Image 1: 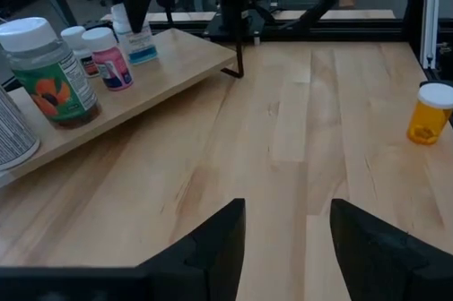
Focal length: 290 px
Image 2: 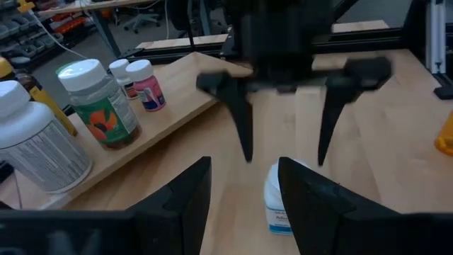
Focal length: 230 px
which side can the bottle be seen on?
left
